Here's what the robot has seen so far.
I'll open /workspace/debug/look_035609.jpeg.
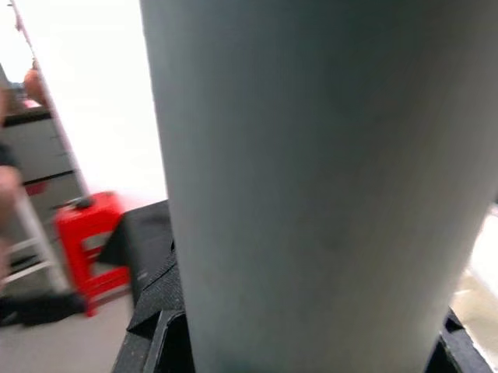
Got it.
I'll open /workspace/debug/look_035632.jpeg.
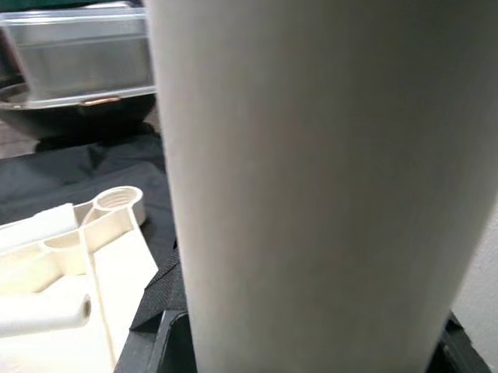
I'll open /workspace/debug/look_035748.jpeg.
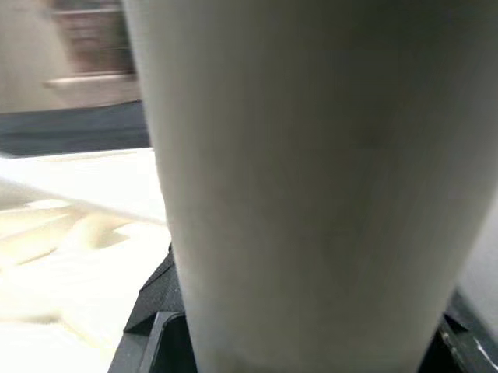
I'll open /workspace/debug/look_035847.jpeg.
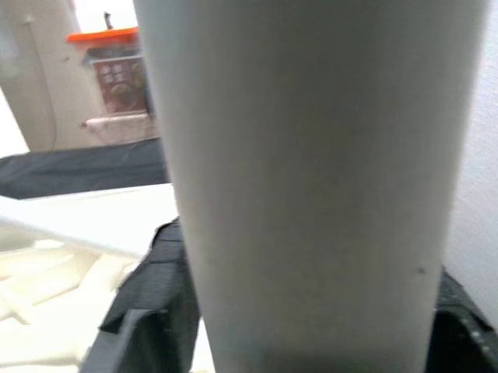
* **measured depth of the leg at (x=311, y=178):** 1.7 inches
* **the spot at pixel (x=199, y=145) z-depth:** 1.8 inches
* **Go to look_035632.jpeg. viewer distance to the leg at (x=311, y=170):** 1.8 inches
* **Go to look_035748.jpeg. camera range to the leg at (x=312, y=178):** 1.8 inches
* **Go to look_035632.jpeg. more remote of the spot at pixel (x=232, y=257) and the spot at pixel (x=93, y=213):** The spot at pixel (x=93, y=213)
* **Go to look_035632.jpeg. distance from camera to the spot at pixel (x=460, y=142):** 1.7 inches
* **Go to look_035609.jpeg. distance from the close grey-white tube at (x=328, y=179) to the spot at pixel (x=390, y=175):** 0.3 inches
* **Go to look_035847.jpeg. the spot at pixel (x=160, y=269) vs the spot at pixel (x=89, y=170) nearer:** The spot at pixel (x=160, y=269)
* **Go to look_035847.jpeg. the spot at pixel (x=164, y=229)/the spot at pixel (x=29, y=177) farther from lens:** The spot at pixel (x=29, y=177)
